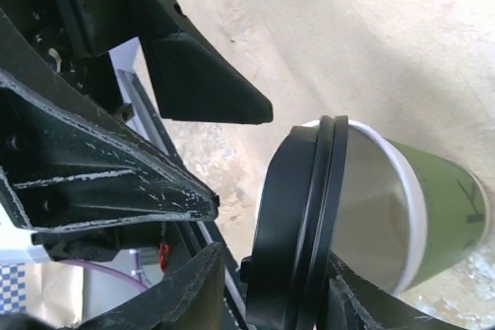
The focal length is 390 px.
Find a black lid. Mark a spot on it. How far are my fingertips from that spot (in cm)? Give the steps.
Where the fingertips would meet: pixel (265, 250), depth ≈ 14.9 cm
Black lid: pixel (284, 276), depth ≈ 11.5 cm
Ahead = object depth − fingertip depth = 11.5 − 14.9 = -3.4 cm
Right of the fingertips ≈ 0.6 cm
Down from the fingertips ≈ 0.4 cm
Total distance = √(ahead² + right² + down²) = √((-3.4)² + 0.6² + 0.4²) = 3.5 cm
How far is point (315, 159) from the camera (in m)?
0.114
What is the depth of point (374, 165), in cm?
14.6
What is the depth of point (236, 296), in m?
0.417
